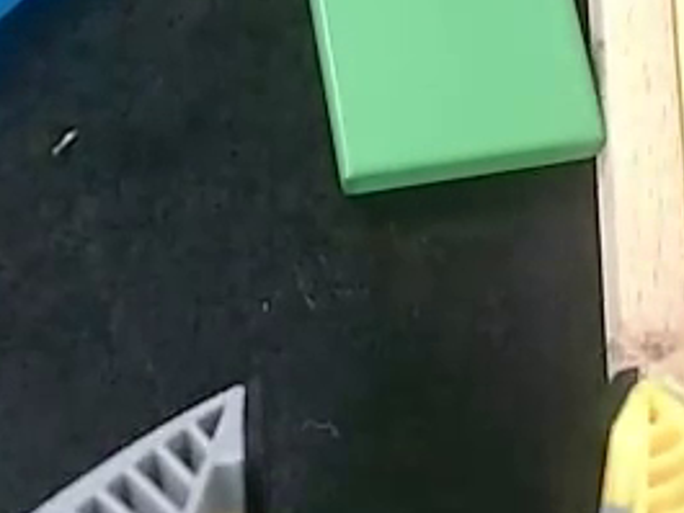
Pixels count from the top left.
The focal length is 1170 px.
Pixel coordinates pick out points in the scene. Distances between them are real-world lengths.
How far would I have to move to get from pixel (298, 320) to pixel (659, 271) in a straight line?
Answer: 2 inches.
Where along the depth axis is the green square at (452, 45), counting from the camera?
A) 6 inches
B) 3 inches
C) 13 inches
D) 29 inches
Answer: A
Tell me the distance between pixel (378, 413) and the green square at (452, 45).
Answer: 2 inches.
Find the distance between pixel (465, 416) and the camera.
A) 6 inches
B) 2 inches
C) 4 inches
Answer: A
In this picture, how far from the camera is pixel (471, 76)?
A) 6 inches
B) 4 inches
C) 10 inches
D) 2 inches
Answer: A
Quick one: depth of pixel (73, 238)?
A) 6 inches
B) 11 inches
C) 3 inches
D) 2 inches
Answer: A
distance from camera to pixel (298, 320)?
A) 6 inches
B) 9 inches
Answer: A
